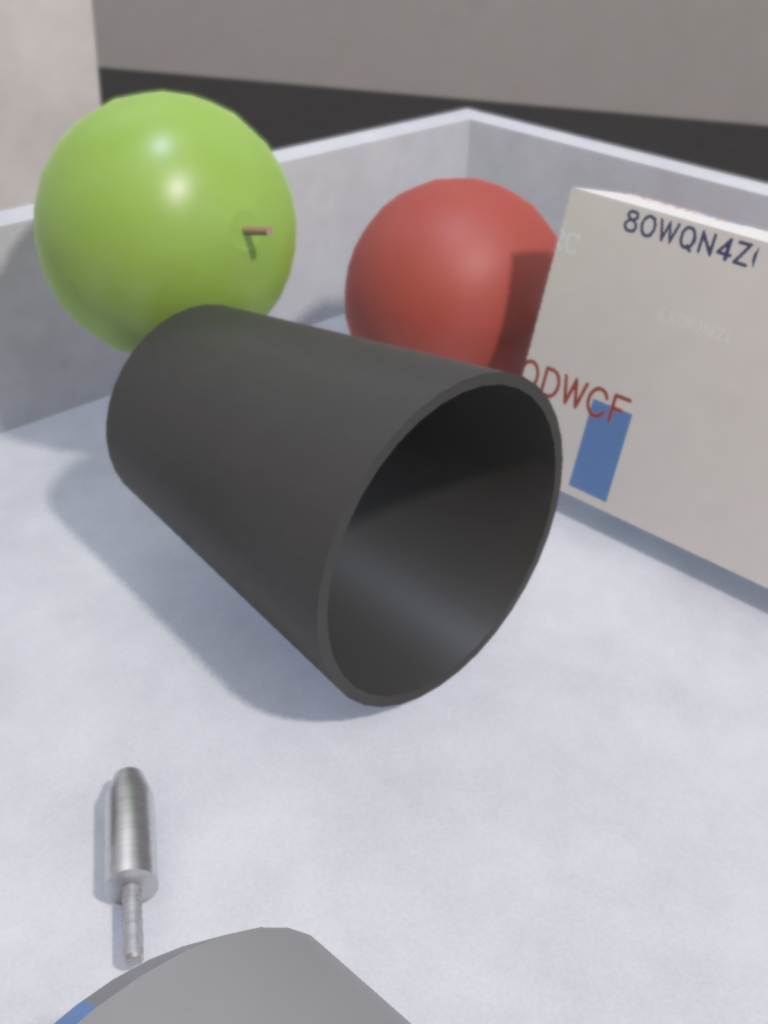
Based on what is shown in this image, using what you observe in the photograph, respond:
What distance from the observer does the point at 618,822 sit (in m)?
0.27

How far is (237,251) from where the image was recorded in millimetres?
328

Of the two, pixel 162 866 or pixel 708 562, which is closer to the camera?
pixel 162 866

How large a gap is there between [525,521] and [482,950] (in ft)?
0.39

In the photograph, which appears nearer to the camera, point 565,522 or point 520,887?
point 520,887

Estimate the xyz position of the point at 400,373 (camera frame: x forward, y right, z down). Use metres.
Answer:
(0.268, 0.004, -0.031)

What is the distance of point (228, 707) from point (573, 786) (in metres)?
0.09

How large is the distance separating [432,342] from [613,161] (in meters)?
0.14

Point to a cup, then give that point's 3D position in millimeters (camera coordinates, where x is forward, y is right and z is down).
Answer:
(297, 464), at (261, -19, -10)

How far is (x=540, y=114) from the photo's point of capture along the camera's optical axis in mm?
3469

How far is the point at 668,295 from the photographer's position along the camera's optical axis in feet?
1.12

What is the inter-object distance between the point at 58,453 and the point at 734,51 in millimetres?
3421

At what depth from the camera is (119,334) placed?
13.24 inches

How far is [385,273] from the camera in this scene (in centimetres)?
39.7

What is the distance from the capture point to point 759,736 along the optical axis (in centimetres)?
29.4

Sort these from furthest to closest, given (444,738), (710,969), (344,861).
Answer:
(444,738)
(344,861)
(710,969)

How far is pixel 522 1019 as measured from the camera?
8.83 inches

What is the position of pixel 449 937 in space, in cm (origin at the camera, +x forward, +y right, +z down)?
(24.0, 1.3, 8.6)
